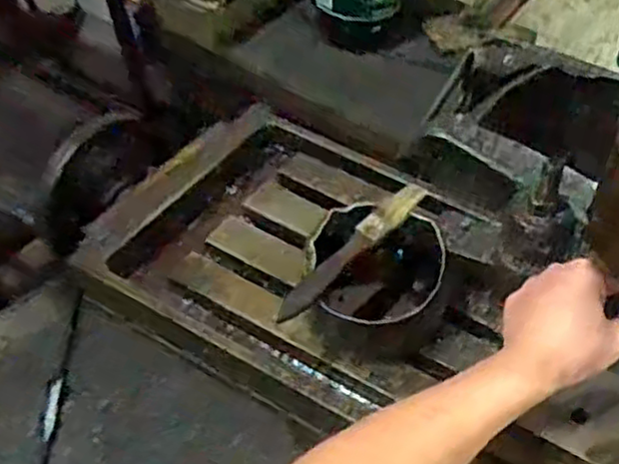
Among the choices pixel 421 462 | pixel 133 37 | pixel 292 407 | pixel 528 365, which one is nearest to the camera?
pixel 421 462

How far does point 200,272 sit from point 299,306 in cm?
10.9

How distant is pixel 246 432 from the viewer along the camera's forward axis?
23.16 inches

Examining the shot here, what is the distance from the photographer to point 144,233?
650 mm

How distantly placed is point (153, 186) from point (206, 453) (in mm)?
235

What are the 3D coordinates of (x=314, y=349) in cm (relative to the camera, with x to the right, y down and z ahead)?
(0.4, 8.9, 54.7)

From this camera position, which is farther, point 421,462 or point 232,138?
point 232,138

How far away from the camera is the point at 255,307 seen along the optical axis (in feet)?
1.91

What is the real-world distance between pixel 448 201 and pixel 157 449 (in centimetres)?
31.6

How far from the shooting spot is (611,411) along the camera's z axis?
1.568ft

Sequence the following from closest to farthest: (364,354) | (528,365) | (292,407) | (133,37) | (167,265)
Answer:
(528,365) < (364,354) < (292,407) < (167,265) < (133,37)

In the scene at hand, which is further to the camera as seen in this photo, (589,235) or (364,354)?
(364,354)

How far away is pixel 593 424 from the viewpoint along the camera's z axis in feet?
1.54

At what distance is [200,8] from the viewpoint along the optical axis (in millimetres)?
1650

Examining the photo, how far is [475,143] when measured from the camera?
2.207ft

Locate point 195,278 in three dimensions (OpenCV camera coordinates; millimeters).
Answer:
(-86, 38, 580)

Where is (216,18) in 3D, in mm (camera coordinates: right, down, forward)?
(-188, -444, 1667)

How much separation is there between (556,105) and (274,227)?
321mm

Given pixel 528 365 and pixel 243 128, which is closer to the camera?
pixel 528 365

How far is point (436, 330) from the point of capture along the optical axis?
55.2 cm

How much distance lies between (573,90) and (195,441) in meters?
0.51

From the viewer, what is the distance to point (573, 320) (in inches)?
17.19

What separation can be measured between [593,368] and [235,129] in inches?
16.30
